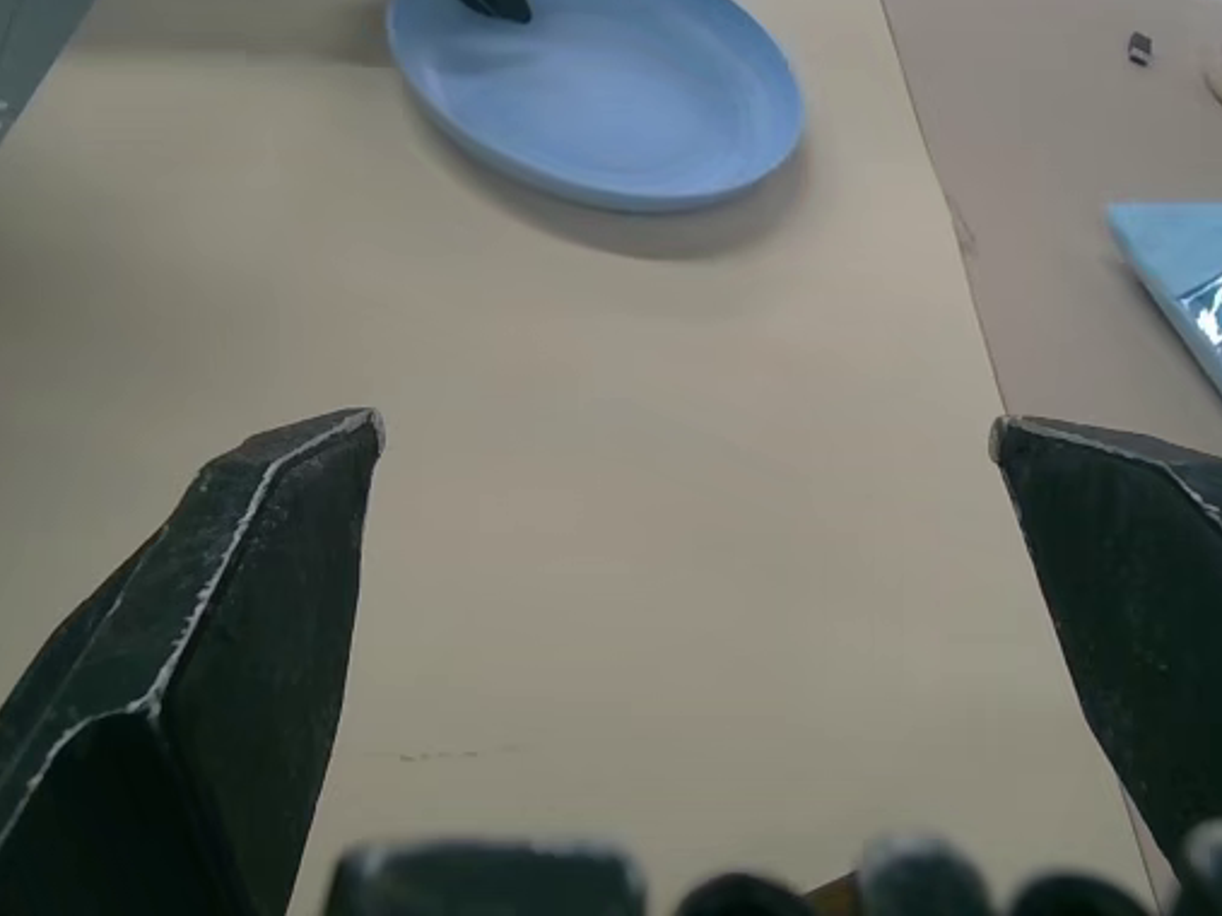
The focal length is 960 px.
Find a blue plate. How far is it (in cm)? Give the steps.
Pixel: (606, 63)
Opposite edges: (391, 4), (798, 139)
Apparent size = sqrt((798 - 391)^2 + (139 - 4)^2) = 429 px
Real size ≈ 19.0 cm
Depth = focal length * real size / apparent size = 960 * 19.0 / 429 = 42.5 cm
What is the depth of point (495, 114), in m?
0.407
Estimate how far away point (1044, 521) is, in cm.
9.3
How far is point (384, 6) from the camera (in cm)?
44.0
